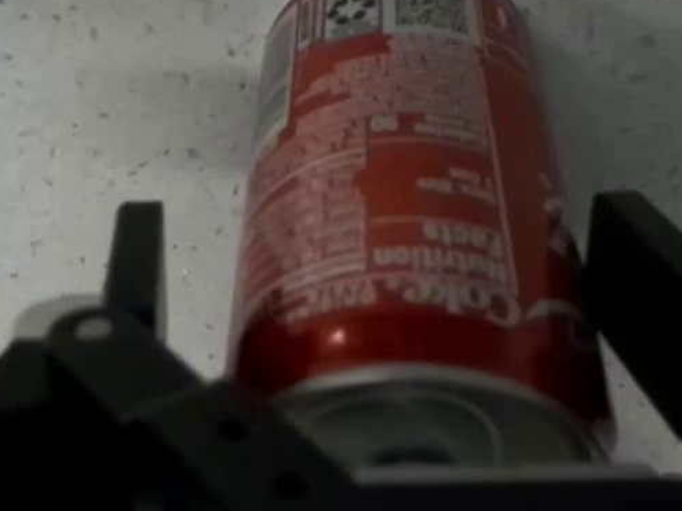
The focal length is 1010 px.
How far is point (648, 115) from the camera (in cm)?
22.1
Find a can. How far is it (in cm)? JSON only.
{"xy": [414, 342], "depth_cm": 13.3}
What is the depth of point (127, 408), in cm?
10.2
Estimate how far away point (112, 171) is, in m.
0.253
